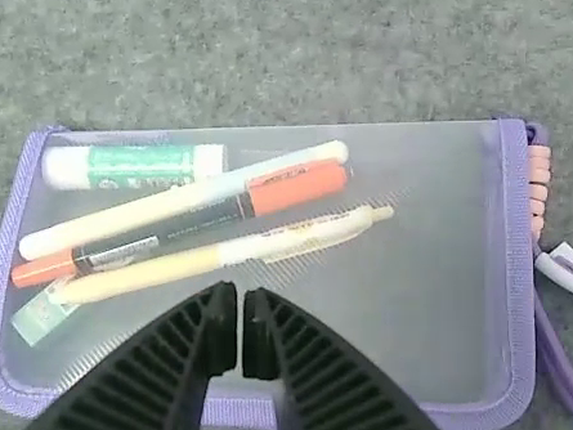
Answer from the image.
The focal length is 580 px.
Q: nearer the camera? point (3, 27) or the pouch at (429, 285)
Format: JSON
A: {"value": "pouch at (429, 285)"}
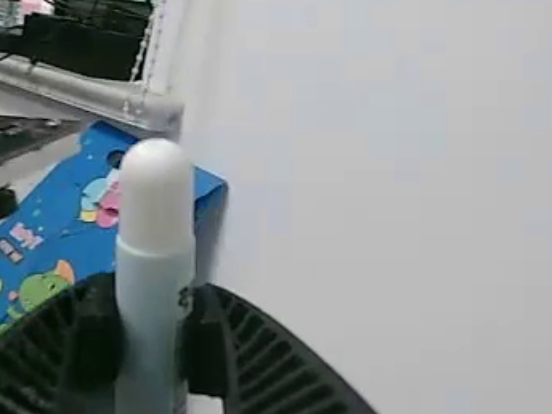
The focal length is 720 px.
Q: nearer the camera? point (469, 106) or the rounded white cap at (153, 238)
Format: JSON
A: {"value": "rounded white cap at (153, 238)"}
